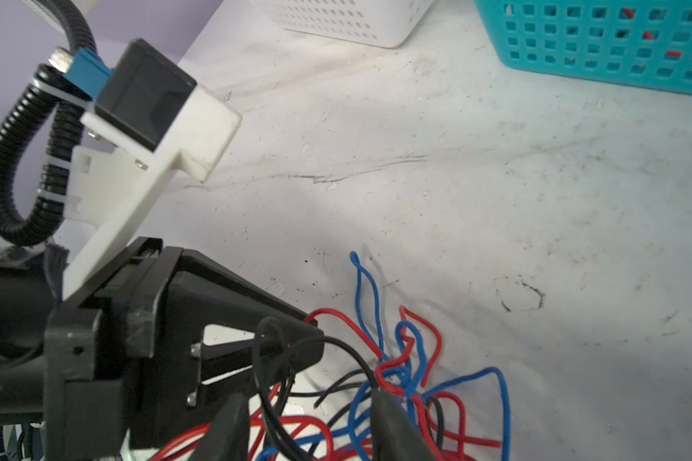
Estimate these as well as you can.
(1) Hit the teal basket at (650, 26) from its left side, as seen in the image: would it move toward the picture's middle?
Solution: No.
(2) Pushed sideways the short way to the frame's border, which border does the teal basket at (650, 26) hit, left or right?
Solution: Right.
